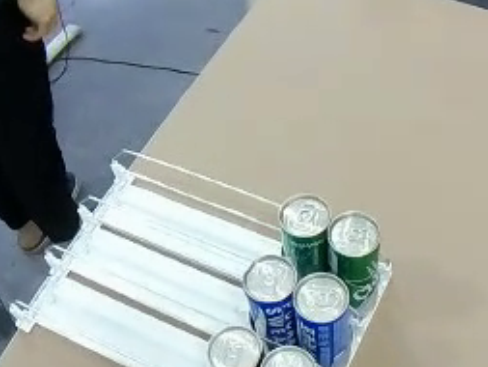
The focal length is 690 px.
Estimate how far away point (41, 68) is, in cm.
131.1
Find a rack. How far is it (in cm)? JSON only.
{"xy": [145, 284], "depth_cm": 80.1}
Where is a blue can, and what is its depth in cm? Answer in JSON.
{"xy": [325, 317], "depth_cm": 62.6}
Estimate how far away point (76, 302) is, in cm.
79.2
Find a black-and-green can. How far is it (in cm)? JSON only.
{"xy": [353, 230], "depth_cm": 66.9}
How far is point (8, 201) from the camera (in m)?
1.658
